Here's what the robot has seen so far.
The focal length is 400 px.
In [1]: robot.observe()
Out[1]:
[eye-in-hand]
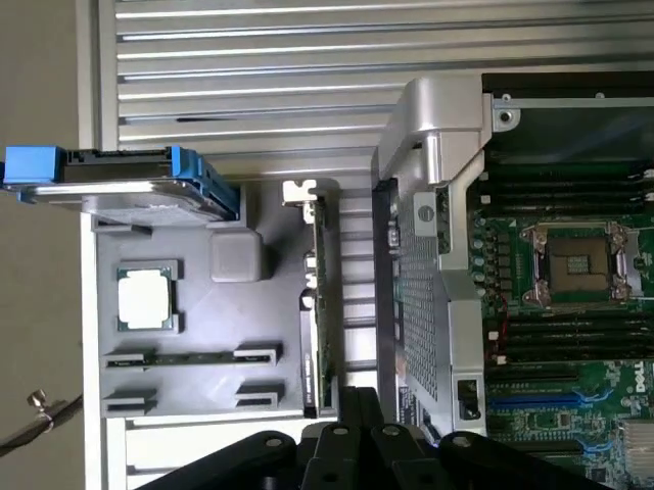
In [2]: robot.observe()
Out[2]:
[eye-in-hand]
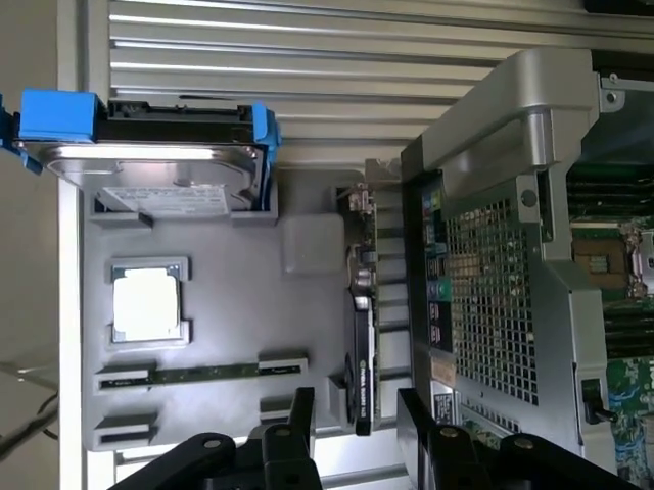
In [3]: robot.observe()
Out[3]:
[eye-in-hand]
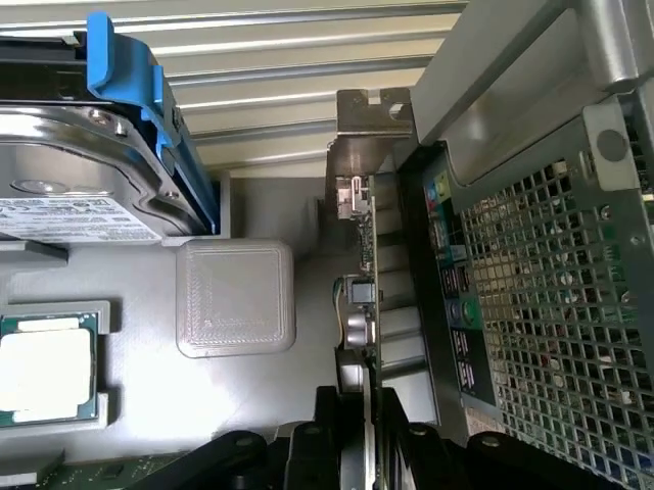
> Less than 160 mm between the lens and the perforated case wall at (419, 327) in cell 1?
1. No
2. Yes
1.
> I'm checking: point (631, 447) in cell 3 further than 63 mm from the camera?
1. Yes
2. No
1.
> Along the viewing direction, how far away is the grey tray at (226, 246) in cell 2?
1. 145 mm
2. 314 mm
2.
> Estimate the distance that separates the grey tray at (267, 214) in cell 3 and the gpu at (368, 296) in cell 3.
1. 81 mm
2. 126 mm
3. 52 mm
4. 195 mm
2.
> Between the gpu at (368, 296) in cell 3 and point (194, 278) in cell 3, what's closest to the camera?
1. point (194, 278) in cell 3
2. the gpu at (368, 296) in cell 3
1.
